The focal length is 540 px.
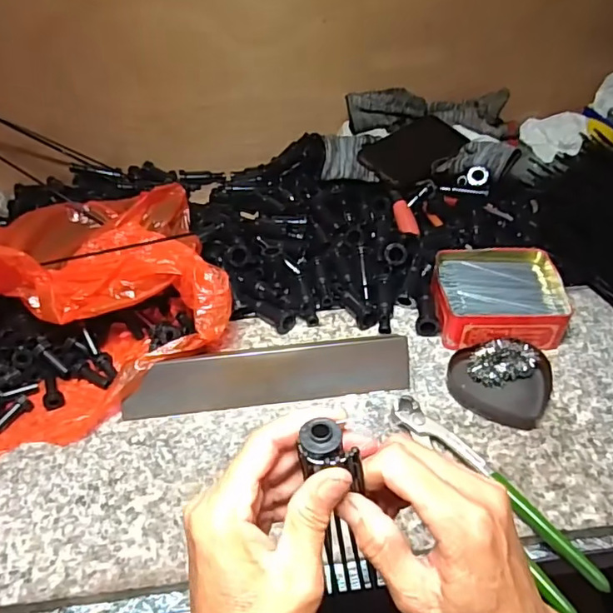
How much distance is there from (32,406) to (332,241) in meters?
0.363

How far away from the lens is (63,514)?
438mm

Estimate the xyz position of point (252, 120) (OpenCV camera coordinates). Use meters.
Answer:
(-0.075, -0.258, 0.753)

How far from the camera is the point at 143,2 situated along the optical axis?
0.629 metres

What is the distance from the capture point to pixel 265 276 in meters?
0.601

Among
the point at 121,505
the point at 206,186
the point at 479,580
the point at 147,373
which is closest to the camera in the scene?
the point at 479,580

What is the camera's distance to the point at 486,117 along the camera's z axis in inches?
28.36

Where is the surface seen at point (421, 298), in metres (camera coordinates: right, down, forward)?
(0.122, -0.008, 0.578)

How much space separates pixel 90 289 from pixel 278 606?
0.375 meters

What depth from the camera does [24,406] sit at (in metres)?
0.501

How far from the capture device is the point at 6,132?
0.712m

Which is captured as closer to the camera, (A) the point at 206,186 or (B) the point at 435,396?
(B) the point at 435,396

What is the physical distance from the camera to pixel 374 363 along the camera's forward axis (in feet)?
1.698

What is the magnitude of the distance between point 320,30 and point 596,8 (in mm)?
360

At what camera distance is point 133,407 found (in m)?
0.498

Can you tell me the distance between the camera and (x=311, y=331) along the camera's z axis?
569 mm

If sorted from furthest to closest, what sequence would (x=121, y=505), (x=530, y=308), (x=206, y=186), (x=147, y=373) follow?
1. (x=206, y=186)
2. (x=530, y=308)
3. (x=147, y=373)
4. (x=121, y=505)

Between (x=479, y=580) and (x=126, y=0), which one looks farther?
(x=126, y=0)

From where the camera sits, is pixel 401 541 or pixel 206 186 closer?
pixel 401 541

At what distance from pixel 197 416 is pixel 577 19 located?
0.699 metres

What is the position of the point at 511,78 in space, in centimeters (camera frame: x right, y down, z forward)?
(30.2, -33.5, 79.8)

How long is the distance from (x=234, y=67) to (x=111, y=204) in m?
0.243

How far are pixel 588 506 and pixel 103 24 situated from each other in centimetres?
70.7
